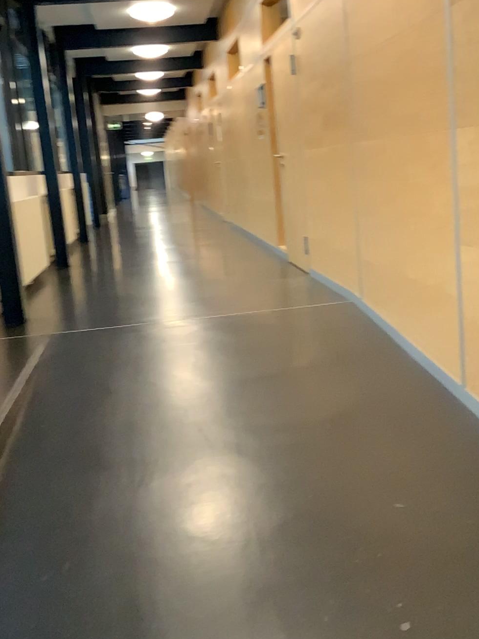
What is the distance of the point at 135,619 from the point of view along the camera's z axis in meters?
2.25

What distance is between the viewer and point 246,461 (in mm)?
3158

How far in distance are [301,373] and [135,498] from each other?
1.44m

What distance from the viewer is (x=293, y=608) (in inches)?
88.5

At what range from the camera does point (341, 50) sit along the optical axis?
4745 millimetres

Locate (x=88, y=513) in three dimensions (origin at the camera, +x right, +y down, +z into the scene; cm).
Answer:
(-54, 70, 284)

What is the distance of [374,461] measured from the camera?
3080 millimetres

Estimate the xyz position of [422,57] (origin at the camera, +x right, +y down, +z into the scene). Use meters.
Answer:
(0.84, -1.20, 3.51)

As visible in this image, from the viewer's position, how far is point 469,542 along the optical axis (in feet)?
8.18

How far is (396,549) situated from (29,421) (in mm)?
1918

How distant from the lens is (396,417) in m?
3.50

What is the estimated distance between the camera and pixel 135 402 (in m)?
3.84

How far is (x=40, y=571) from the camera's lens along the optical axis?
2.50 metres

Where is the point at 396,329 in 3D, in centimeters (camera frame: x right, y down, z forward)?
(86, 5, 428)
